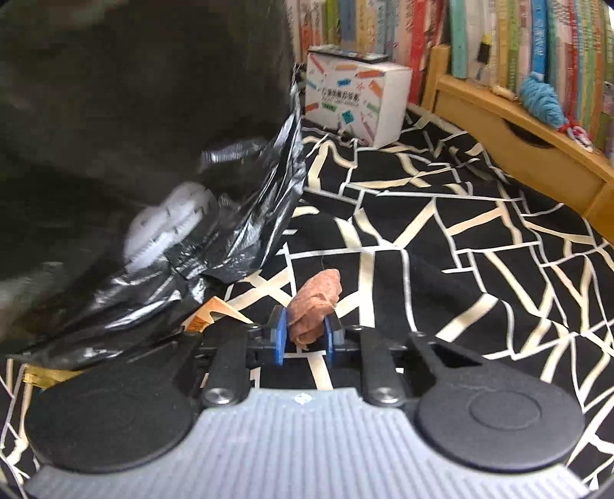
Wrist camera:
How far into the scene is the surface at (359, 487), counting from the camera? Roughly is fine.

3 cm.

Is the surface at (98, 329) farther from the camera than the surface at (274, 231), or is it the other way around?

The surface at (274, 231).

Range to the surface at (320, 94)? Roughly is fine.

32 cm.

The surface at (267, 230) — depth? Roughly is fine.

13 cm.

